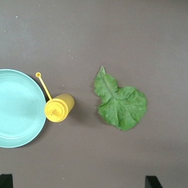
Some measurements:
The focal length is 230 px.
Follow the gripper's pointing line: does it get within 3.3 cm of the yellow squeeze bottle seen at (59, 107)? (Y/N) N.
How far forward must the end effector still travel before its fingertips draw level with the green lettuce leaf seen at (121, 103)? It's 40.9 cm.
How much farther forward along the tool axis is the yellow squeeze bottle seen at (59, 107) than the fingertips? About 27.2 cm along the axis.
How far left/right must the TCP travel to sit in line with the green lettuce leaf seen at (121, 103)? Just about 7.9 cm right.
